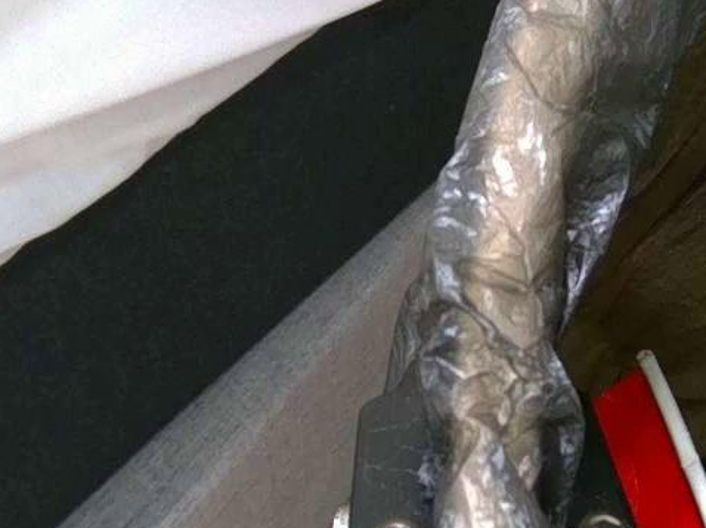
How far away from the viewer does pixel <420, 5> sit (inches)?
14.9 in.
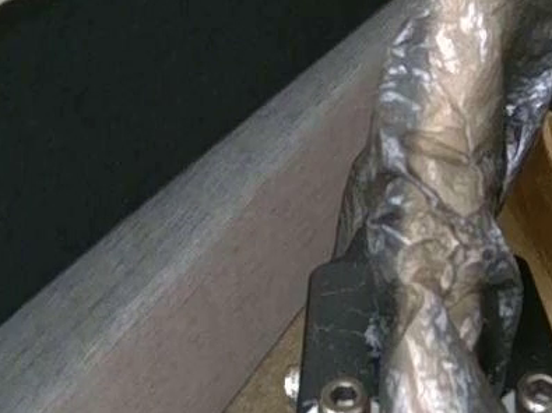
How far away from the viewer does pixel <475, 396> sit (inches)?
3.5 in.
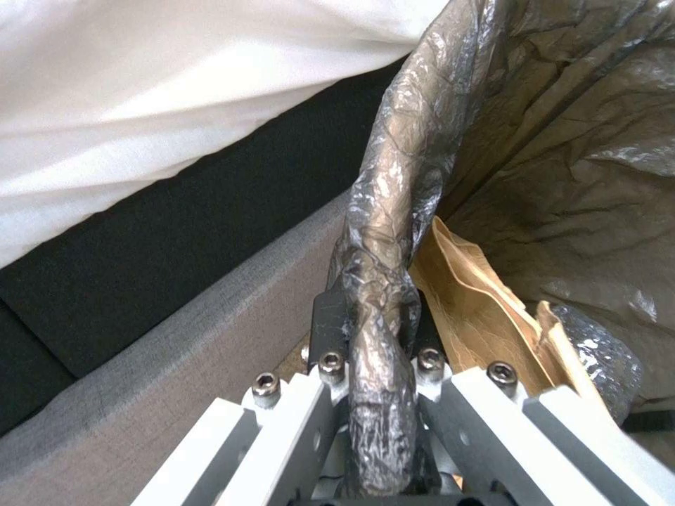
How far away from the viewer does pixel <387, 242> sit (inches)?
4.2 in.
